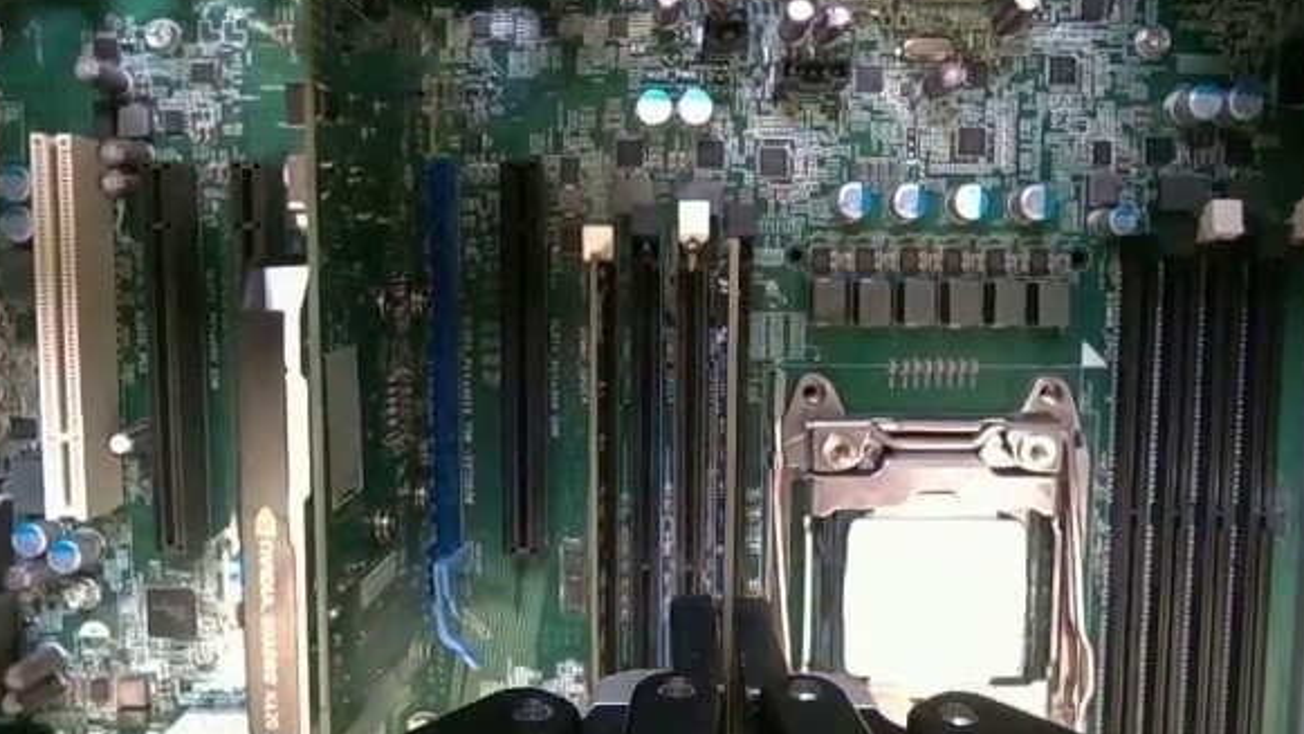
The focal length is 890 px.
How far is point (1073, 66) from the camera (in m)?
0.20
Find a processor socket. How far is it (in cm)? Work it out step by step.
Position in the image: (939, 544)
Edges: (772, 549), (1084, 552)
Size in pixels = sqrt((1084 - 772)**2 + (552 - 549)**2) = 312 px
Real size ~ 7.3 cm
Distance from the camera = focal length * real size / size in pixels = 890 * 7.3 / 312 = 20.8 cm
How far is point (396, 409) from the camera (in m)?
0.17
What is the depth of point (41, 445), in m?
0.21
